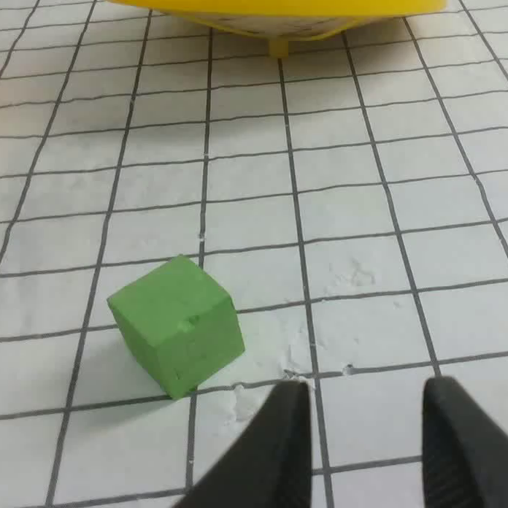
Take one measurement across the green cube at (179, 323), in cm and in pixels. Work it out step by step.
Real span ~ 4.8 cm
Opposite edges: (148, 272), (212, 375)
Span in the image = sqrt((212 - 148)**2 + (375 - 272)**2) = 121 px
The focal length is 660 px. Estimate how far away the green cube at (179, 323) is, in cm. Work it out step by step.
Distance = focal length * real span / span in the image = 660 * 4.8 / 121 = 26.2 cm
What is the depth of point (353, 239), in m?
0.320
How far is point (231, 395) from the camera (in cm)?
25.8
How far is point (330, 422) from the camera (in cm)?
24.7
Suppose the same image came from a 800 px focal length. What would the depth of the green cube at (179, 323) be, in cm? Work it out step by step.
Distance = focal length * real span / span in the image = 800 * 4.8 / 121 = 31.7 cm
